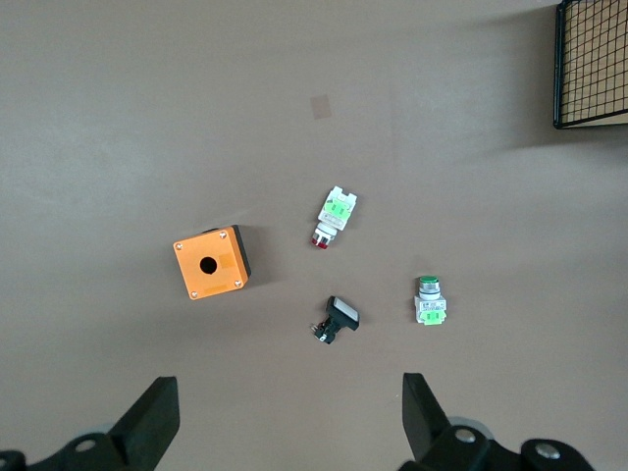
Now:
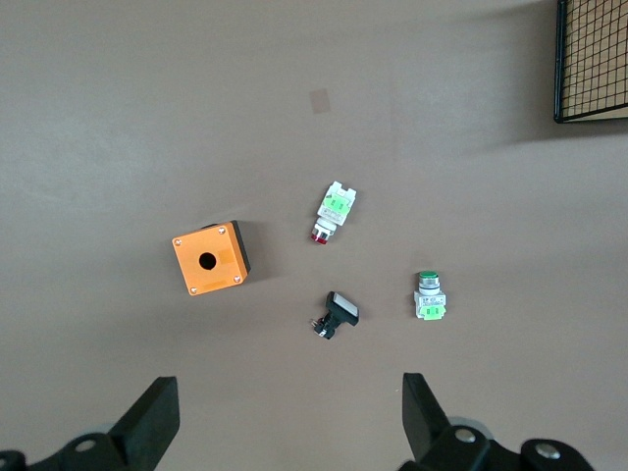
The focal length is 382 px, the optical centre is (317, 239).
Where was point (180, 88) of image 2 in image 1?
[182, 94]
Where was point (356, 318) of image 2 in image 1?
[357, 323]
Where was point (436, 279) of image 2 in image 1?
[436, 284]
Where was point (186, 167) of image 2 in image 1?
[188, 171]
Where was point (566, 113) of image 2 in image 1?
[565, 119]
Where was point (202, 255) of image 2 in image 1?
[203, 259]
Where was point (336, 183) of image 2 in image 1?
[336, 187]
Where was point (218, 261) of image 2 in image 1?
[219, 265]
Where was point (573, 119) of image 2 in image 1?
[572, 125]
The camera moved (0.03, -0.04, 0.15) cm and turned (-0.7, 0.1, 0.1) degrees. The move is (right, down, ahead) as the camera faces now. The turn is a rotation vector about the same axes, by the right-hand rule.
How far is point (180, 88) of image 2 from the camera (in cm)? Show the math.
In image 1: (182, 94)
Lens distortion: small
Corrected for the turn = (182, 94) rotated by (0.7, -0.1, -0.1) degrees = (180, 89)
Parallax in y = 89 - 88 = 1 px, too small to triangulate
Depth ≈ 49.9 cm
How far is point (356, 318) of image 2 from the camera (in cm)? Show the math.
In image 1: (357, 323)
Lens distortion: small
Corrected for the turn = (357, 323) rotated by (0.7, -0.1, -0.1) degrees = (356, 318)
Parallax in x = 356 - 356 = 0 px, too small to triangulate
Depth ≈ 52.3 cm
